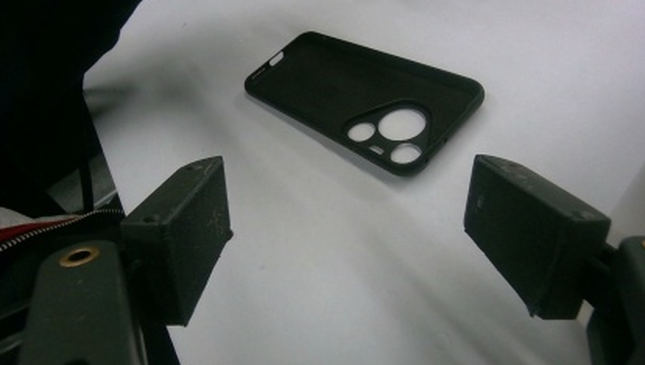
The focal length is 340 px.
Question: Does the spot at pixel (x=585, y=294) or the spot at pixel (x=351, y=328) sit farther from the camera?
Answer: spot at pixel (x=351, y=328)

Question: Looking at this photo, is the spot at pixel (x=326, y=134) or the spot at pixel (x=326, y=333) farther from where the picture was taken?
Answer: spot at pixel (x=326, y=134)

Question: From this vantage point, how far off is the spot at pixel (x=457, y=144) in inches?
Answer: 7

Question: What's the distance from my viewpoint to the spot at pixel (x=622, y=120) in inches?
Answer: 7

